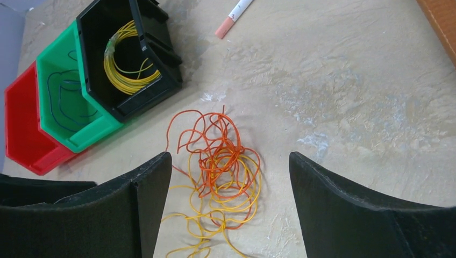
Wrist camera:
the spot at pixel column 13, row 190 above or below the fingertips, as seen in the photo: below
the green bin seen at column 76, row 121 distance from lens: 41.5cm
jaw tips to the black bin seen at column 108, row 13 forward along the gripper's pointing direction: 29.6cm
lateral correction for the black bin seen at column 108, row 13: left
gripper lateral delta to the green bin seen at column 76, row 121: 27.8cm left
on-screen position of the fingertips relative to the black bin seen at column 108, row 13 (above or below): below
